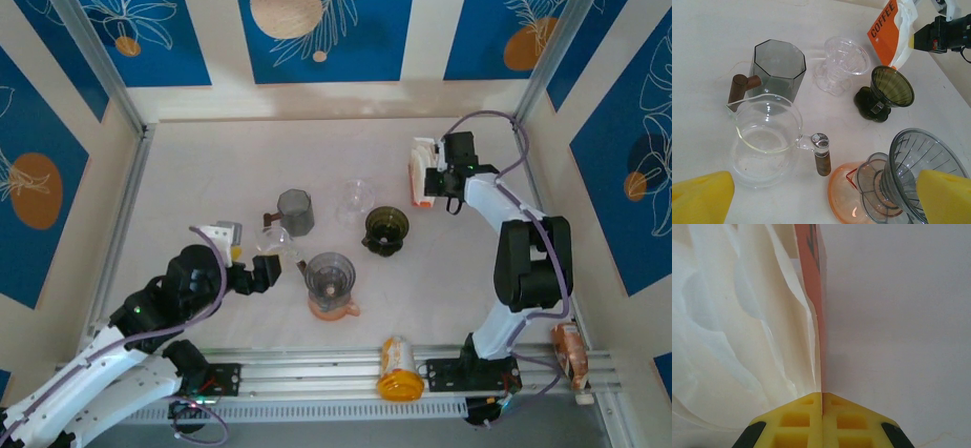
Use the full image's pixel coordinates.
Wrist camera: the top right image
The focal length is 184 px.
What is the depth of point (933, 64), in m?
0.69
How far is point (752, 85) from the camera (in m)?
0.26
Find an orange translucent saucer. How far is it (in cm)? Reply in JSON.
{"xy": [845, 198], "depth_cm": 30.4}
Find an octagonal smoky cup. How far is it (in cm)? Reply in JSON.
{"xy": [779, 68], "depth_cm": 27.1}
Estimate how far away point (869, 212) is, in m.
0.22
